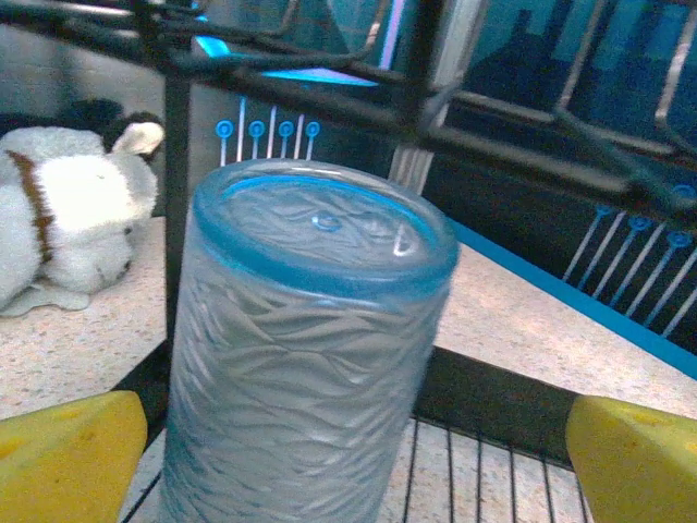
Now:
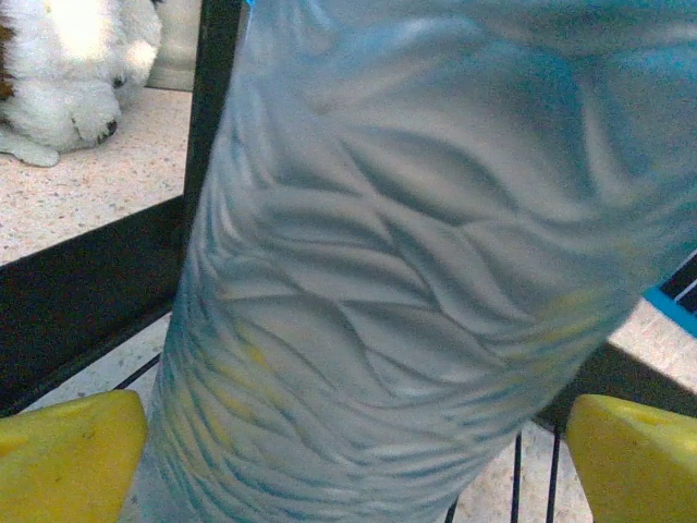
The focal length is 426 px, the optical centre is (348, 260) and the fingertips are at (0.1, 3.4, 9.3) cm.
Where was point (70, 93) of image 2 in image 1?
[95, 250]
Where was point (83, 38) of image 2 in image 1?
[102, 209]
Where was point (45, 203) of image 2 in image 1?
[87, 340]
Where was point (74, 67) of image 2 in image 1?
[97, 231]
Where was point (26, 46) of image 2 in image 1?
[62, 225]
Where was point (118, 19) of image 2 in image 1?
[126, 188]
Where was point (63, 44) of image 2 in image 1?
[89, 217]
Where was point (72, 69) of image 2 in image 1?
[96, 233]
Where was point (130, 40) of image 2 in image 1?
[135, 200]
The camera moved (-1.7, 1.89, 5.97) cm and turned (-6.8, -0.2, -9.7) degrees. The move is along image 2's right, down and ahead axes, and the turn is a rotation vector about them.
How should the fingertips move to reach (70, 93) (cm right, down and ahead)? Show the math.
Same point in image 1: (95, 250)
Lens distortion: small
Without the rotation = (95, 250) rotated by (6.8, 0.2, 9.7) degrees = (103, 156)
Disparity in y = 156 - 93 = 63 px
Pixels from centre = 156 - 260 = -104 px
Depth = (focal length * move down - pixels from centre * move ahead) / disparity = (426 * 1.89 - (-104) * 5.97) / 63 = (805.14 - (-620.88)) / 63 = 1426.02 / 63 = 22.6 cm
Right of the camera: about -15.0 cm
Down from the camera: about -9.1 cm
From the fingertips = (right, down, depth) - fingertips = (-15.0, -9.1, 22.6) - (0.1, 3.4, 9.3) = (-15.1, -12.5, 13.3) cm
Between the fingers? no
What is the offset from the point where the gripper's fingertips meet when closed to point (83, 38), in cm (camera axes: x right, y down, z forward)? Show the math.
Same point in image 1: (102, 209)
Lens distortion: small
Without the rotation = (102, 209) rotated by (6.8, 0.2, 9.7) degrees = (114, 115)
Disparity in y = 115 - 38 = 77 px
Pixels from centre = 115 - 260 = -145 px
Depth = (focal length * move down - pixels from centre * move ahead) / disparity = (426 * 1.89 - (-145) * 5.97) / 77 = (805.14 - (-865.65)) / 77 = 1670.79 / 77 = 21.7 cm
Right of the camera: about -13.7 cm
Down from the camera: about -11.5 cm
From the fingertips = (right, down, depth) - fingertips = (-13.7, -11.5, 21.7) - (0.1, 3.4, 9.3) = (-13.8, -14.9, 12.4) cm
Between the fingers? no
